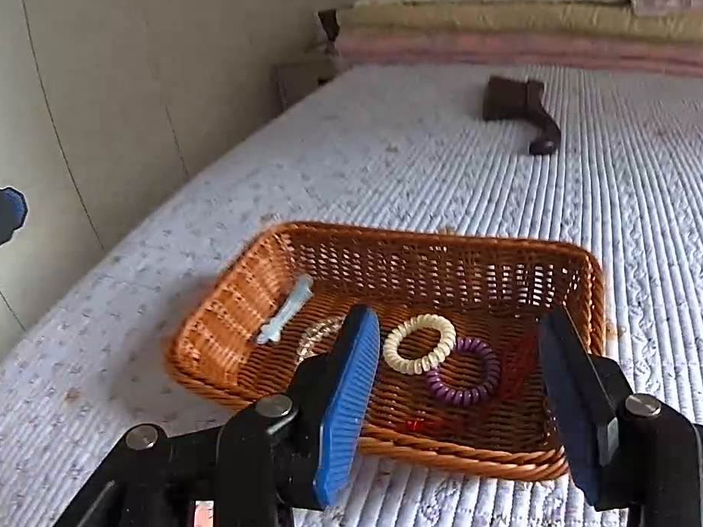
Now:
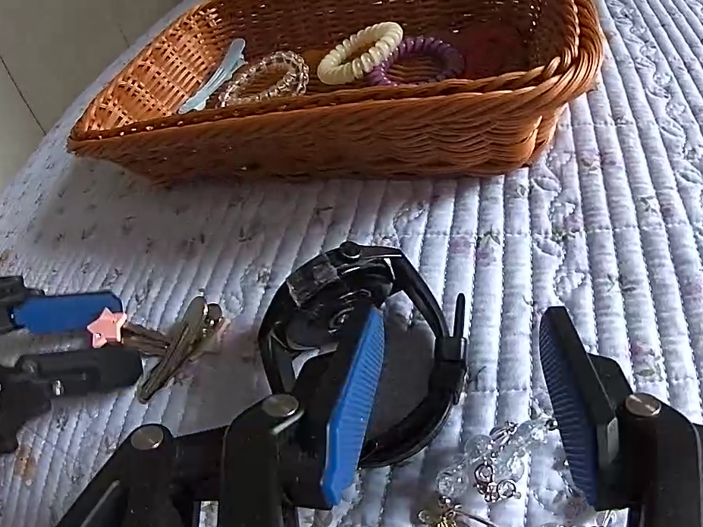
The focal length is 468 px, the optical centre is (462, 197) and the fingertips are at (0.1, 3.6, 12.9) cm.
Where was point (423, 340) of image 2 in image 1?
out of view
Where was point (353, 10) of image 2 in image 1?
[412, 278]
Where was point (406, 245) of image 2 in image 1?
[443, 515]
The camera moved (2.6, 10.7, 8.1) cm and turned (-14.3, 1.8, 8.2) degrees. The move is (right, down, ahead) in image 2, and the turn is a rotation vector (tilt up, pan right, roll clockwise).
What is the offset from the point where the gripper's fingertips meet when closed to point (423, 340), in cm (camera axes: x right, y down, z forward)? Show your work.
Match in image 1: out of view, so can't triangulate
Depth ≈ 15.8 cm
Right of the camera ≈ -1.3 cm
Down from the camera ≈ 5.0 cm
Offset = (right, down, depth) - fingertips = (-1.3, 5.0, 15.8) - (0.1, 3.6, 12.9) = (-1.4, 1.4, 2.9) cm
Between the fingers? no
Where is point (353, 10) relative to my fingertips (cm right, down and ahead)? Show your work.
Match in image 1: (412, 278)
Lens distortion: too large to triangulate
Depth ≈ 30.2 cm
Right of the camera ≈ -7.6 cm
Down from the camera ≈ -13.1 cm
Offset = (right, down, depth) - fingertips = (-7.6, -13.1, 30.2) - (0.1, 3.6, 12.9) = (-7.7, -16.7, 17.3) cm
Between the fingers? no
